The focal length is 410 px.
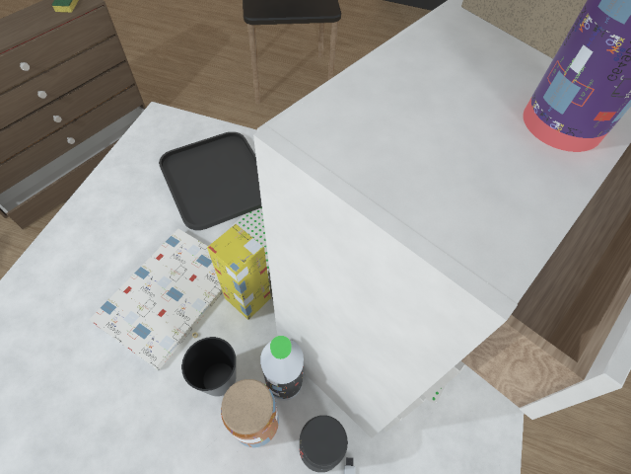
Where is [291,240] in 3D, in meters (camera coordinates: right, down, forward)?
(-0.024, 0.003, 0.410)

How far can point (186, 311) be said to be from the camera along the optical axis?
0.802 metres

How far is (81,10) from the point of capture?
1.545 metres

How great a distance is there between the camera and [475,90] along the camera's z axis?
0.370 meters

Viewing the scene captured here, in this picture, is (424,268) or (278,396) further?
(278,396)

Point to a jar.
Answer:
[250, 413]

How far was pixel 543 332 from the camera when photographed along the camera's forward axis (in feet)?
1.265

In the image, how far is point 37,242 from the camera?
0.892 metres

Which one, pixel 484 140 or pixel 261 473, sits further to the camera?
pixel 261 473

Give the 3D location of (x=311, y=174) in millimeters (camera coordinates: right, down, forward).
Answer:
(-3, -47, 309)

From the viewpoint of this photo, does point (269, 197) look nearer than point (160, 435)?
Yes

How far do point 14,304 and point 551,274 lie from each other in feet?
3.039

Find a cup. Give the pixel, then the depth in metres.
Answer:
[210,365], 0.758 metres

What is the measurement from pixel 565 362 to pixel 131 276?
2.550 ft

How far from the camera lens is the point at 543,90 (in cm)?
32.1

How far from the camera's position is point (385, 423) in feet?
1.931

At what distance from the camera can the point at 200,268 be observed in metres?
0.854

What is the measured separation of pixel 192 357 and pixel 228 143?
0.578 m

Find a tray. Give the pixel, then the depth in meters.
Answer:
[213, 180], 0.999 meters

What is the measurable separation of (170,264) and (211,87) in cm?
166.3
